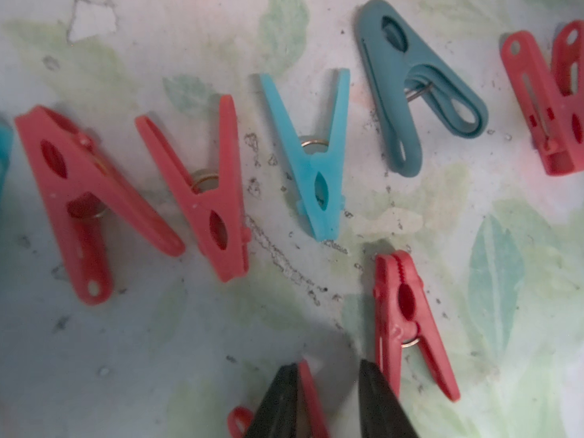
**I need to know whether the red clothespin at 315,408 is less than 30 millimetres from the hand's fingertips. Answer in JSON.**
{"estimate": true}

